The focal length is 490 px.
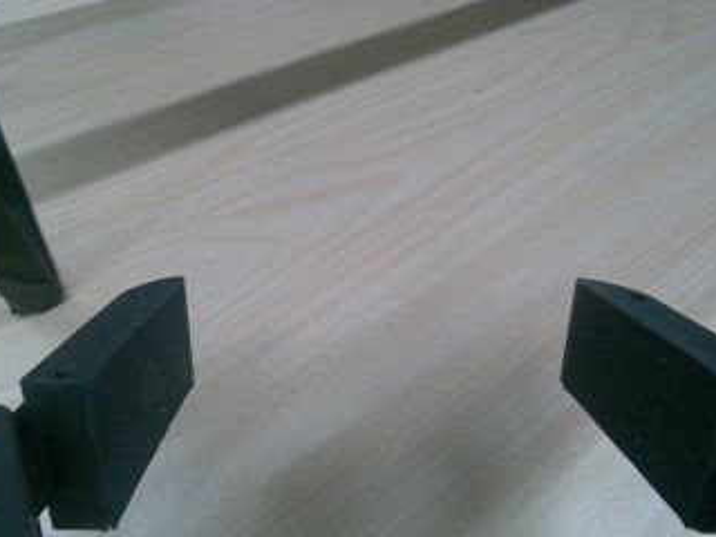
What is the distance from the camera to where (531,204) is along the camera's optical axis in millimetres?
229

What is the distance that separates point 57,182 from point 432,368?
201mm

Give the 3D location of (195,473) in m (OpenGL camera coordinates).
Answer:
(-0.048, -0.061, -0.142)

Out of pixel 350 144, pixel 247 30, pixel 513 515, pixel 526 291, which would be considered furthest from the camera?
pixel 247 30

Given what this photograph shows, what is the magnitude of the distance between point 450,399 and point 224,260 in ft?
0.344

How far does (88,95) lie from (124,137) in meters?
0.060

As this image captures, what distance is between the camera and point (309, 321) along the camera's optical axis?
0.593ft

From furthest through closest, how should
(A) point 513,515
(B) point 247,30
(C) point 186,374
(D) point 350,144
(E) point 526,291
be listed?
1. (B) point 247,30
2. (D) point 350,144
3. (E) point 526,291
4. (A) point 513,515
5. (C) point 186,374

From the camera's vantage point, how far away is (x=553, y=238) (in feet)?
0.705

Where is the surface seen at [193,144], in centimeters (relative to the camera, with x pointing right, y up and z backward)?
(-8.8, 6.7, -25.7)

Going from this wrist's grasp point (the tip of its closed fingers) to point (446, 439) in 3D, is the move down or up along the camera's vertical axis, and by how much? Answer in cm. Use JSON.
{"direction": "down", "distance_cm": 4.6}

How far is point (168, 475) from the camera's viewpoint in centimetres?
14.1

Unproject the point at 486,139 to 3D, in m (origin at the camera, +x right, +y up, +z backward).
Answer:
(0.069, 0.070, -0.266)

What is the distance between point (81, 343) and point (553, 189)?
8.72 inches

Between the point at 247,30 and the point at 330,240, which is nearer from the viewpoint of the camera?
the point at 330,240

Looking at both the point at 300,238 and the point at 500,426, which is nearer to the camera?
the point at 500,426

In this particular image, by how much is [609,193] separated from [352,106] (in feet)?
0.477

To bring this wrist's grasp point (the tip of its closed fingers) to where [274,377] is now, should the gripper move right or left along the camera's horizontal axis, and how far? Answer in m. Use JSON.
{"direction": "left", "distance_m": 0.033}

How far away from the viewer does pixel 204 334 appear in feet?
0.575

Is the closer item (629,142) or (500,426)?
(500,426)

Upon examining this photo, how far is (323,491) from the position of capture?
14.0 centimetres

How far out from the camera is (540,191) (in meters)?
0.236

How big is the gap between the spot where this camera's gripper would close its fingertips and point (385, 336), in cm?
6.6

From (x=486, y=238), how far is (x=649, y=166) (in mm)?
107

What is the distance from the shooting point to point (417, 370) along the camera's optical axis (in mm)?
168

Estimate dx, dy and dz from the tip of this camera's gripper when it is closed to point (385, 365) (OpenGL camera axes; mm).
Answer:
(5, -26, -55)

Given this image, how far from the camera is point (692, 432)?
7.3cm
